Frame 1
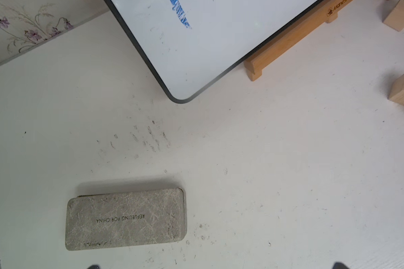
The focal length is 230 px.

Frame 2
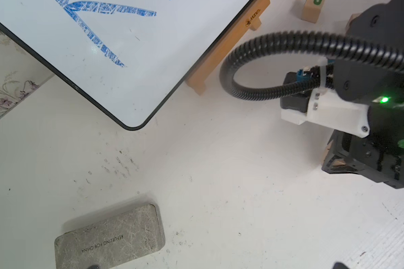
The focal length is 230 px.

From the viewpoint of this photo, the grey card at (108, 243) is 33.7 cm away.
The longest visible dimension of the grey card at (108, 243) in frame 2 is 16.8 cm.
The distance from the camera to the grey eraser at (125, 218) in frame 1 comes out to 30.5 cm.
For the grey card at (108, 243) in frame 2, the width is 6.7 cm.
